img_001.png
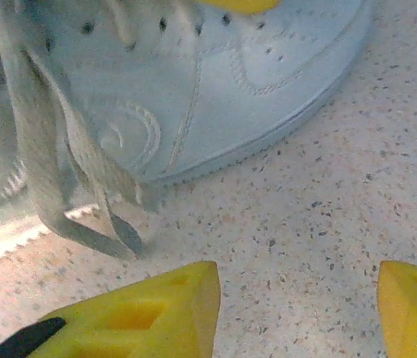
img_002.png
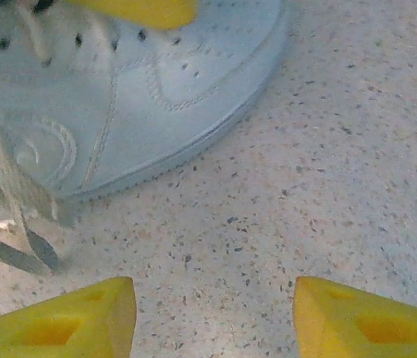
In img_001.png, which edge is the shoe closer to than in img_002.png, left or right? right
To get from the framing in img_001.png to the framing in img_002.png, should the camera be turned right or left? right
